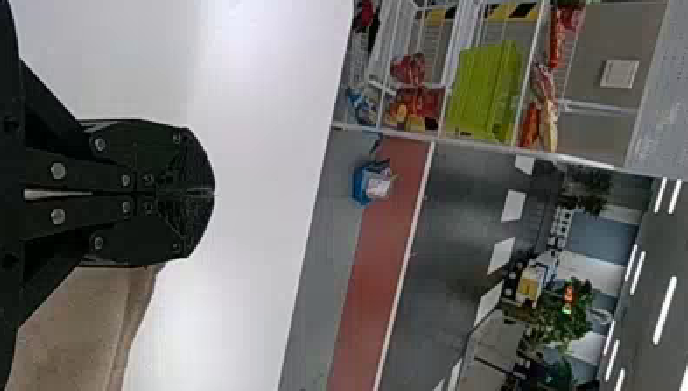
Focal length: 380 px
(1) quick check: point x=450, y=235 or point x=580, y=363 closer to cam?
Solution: Point x=450, y=235.
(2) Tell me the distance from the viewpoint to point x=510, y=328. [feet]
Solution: 28.4 feet.
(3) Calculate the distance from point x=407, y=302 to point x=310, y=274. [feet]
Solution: 5.2 feet.
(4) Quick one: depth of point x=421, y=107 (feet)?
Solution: 5.3 feet.
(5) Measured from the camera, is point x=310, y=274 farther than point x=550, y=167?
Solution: No.
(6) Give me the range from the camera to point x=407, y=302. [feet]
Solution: 11.4 feet.
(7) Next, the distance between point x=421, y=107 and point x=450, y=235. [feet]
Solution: 9.0 feet.
